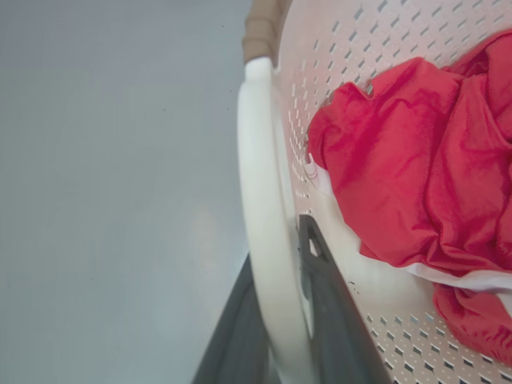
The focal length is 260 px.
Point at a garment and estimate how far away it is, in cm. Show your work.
Position in the image: (476, 156)
Opposite edges: (471, 50), (471, 346)
Apparent span = 346 - 50 = 296 px
Real span: about 18.7 cm
Depth = focal length * real span / apparent span = 260 * 18.7 / 296 = 16.4 cm
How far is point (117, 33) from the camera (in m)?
0.440
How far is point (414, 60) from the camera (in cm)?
17.3
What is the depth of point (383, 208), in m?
0.181
